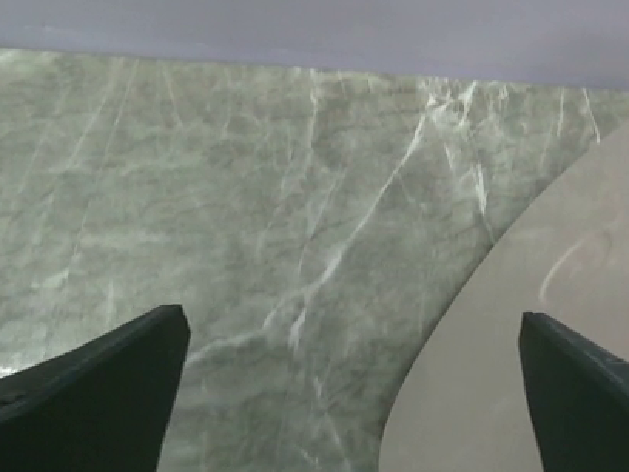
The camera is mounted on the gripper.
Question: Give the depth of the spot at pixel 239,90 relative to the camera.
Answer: 35.0cm or so.

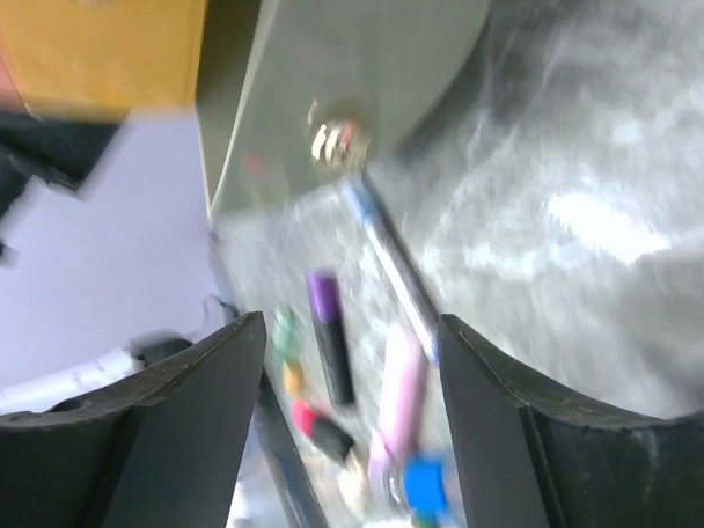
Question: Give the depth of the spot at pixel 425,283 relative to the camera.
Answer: 23.6cm or so.

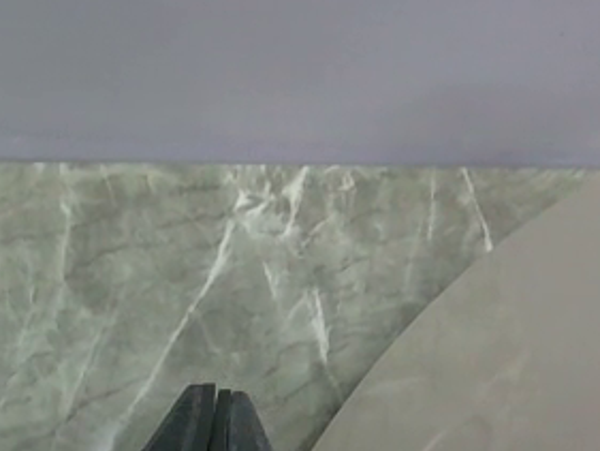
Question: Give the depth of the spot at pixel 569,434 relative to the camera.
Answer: 17.8cm or so.

